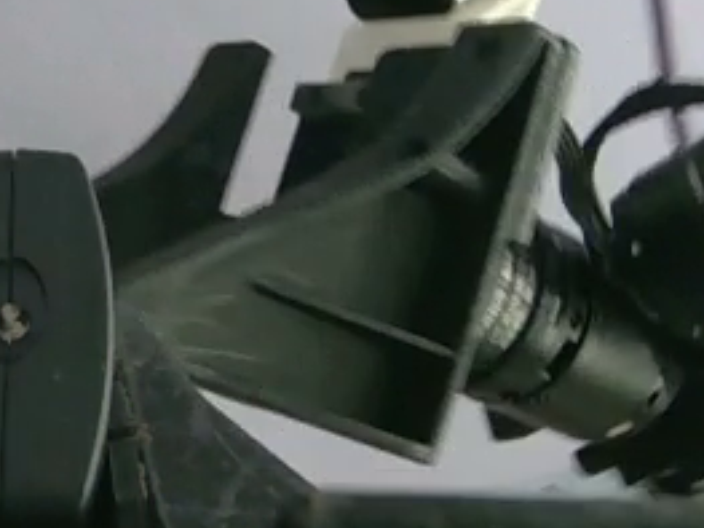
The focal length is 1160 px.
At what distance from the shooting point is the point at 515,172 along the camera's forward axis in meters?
0.27

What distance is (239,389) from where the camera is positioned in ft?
0.80

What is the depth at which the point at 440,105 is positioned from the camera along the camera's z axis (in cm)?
26.6

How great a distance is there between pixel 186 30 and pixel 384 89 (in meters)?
0.48

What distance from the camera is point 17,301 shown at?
9.2 cm

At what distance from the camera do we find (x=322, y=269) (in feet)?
0.83

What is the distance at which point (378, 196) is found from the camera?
0.26 meters

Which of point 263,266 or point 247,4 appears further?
point 247,4

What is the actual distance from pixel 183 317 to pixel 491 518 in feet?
0.65

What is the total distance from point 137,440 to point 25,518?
1.2 centimetres

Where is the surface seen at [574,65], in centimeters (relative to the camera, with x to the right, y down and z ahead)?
(4.8, -4.5, 27.7)

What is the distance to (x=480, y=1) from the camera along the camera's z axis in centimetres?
32.2

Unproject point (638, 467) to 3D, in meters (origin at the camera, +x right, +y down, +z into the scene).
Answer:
(0.083, 0.061, 0.394)

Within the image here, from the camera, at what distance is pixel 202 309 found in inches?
9.24

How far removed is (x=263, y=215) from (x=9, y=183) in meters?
0.15

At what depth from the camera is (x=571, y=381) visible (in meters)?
0.34

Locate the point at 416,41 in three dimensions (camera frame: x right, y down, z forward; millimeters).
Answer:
(16, -61, 327)

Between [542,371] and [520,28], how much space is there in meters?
0.11

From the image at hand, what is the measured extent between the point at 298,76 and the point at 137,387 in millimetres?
693
